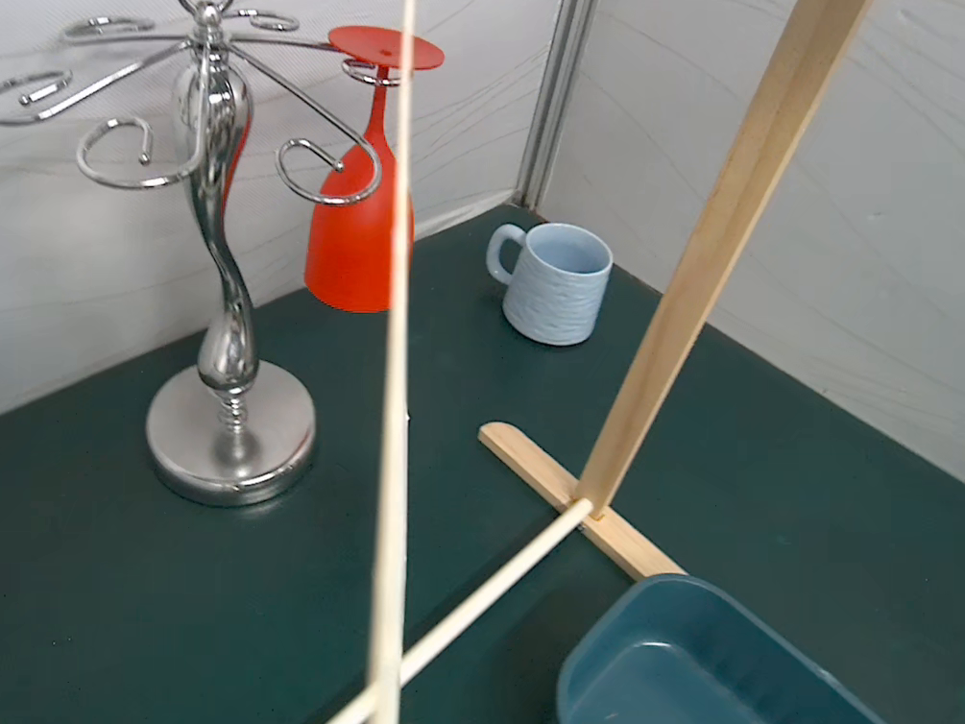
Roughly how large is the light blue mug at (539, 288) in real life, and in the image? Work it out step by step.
True size ≈ 12.1 cm
Opposite edges: (525, 335), (561, 224)
Size in pixels = √((561 - 525)² + (335 - 224)²) = 117 px
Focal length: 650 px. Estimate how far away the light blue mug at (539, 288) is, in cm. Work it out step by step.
Distance = focal length × true size / size in pixels = 650 × 12.1 / 117 = 67.2 cm
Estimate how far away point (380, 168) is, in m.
0.44
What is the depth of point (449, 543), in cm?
51.6
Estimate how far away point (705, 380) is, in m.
0.68
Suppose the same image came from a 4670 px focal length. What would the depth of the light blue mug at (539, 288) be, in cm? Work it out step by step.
Distance = focal length × true size / size in pixels = 4670 × 12.1 / 117 = 483.0 cm
